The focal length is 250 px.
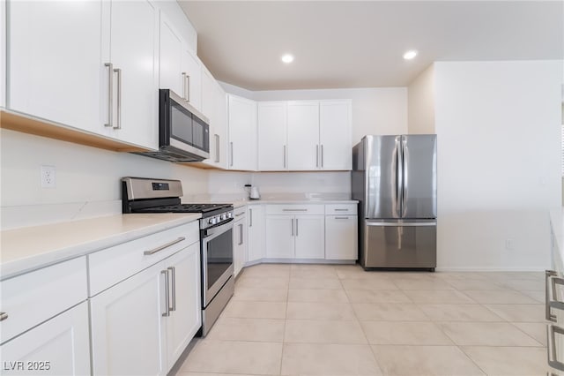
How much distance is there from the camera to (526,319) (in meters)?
2.00

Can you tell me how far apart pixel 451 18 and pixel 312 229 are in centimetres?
279

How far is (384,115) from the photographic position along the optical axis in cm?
400

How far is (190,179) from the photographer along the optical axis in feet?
10.0

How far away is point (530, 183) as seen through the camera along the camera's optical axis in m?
3.17

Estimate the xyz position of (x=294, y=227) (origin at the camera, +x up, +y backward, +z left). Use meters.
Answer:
(-0.56, -3.51, -0.18)

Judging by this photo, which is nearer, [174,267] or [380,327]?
[174,267]

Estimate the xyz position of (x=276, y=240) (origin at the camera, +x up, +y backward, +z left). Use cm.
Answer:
(-76, -354, 8)

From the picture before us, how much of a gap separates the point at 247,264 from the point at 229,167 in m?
1.37

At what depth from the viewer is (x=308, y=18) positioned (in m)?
2.34

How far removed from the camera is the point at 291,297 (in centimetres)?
244

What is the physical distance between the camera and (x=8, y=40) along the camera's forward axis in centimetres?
80

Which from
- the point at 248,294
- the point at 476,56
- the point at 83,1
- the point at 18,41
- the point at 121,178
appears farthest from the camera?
the point at 476,56

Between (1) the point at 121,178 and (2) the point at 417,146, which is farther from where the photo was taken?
(2) the point at 417,146

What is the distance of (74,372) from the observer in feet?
2.48

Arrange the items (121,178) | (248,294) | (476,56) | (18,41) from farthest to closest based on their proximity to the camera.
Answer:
(476,56) → (248,294) → (121,178) → (18,41)

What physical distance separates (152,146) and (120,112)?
1.29ft

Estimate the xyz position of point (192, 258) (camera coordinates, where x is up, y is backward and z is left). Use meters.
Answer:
(-0.46, -1.62, 0.59)

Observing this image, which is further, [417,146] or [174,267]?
[417,146]

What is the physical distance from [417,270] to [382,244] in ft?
1.92

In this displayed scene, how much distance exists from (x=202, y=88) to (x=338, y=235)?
2524mm

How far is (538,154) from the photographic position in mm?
3166

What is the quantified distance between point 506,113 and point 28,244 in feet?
15.0
